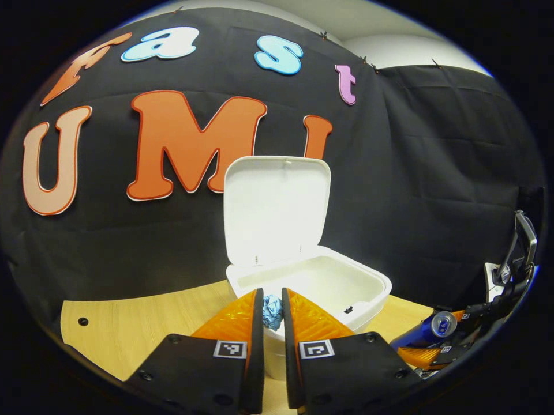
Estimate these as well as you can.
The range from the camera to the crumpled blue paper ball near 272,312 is 115 millimeters.
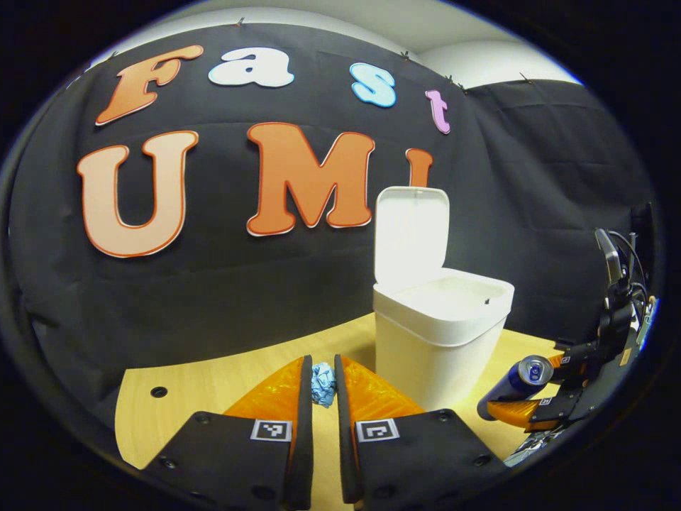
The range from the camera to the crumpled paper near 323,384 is 105 millimeters.
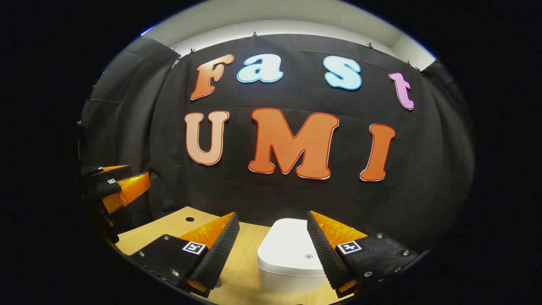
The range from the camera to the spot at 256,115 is 532 millimeters.
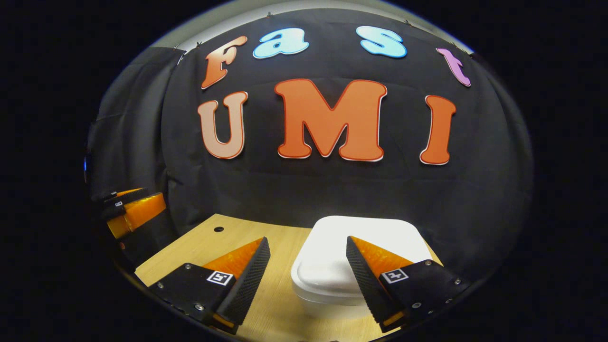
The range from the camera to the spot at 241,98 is 453 millimeters.
